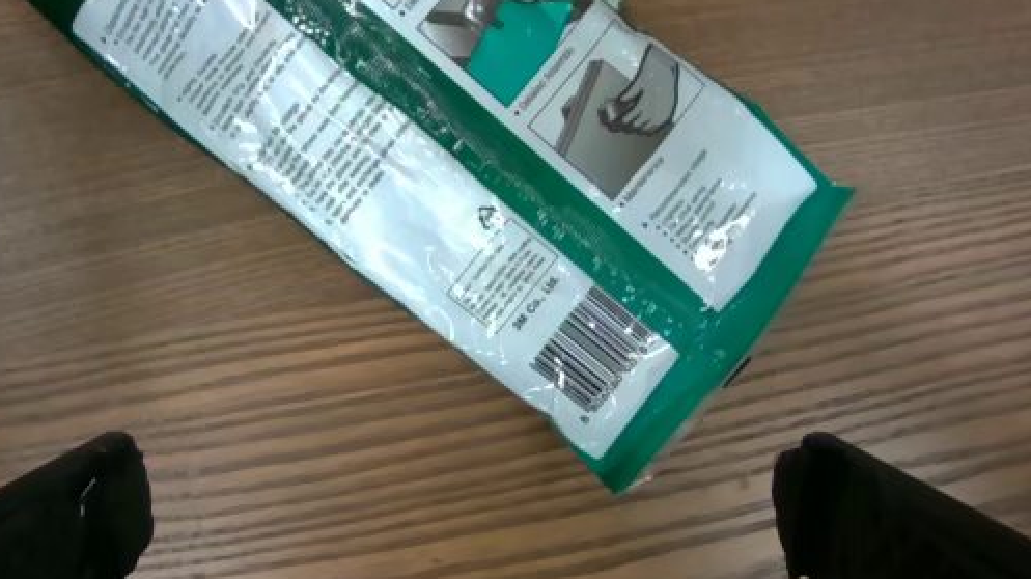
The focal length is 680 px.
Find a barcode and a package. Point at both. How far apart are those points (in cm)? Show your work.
Barcode: at (592, 351), depth ~ 23.2 cm
Package: at (579, 206), depth ~ 22.5 cm
Offset across the image ~ 5.0 cm
Depth offset = 23.2 - 22.5 = 0.7 cm
Straight-line distance = sqrt(offset across the image**2 + depth offset**2) = sqrt(5.0**2 + 0.7**2) = 5.0 cm
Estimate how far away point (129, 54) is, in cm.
22.5
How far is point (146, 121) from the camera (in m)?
0.25
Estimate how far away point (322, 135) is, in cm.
21.9
